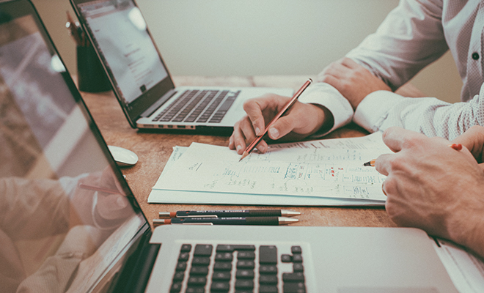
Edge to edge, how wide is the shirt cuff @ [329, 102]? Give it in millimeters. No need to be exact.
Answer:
77 mm
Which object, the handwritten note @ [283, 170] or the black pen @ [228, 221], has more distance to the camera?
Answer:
the handwritten note
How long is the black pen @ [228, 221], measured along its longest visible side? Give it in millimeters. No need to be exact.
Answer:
133 mm
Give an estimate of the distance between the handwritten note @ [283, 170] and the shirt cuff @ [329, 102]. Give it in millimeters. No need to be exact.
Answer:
175 mm
